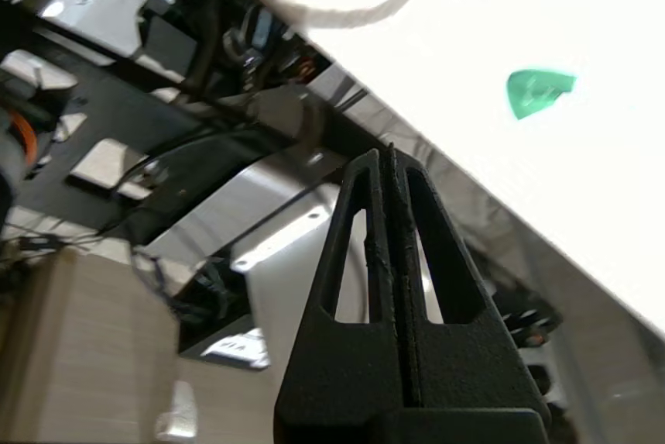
width of the green label in scene - 1.1 inches
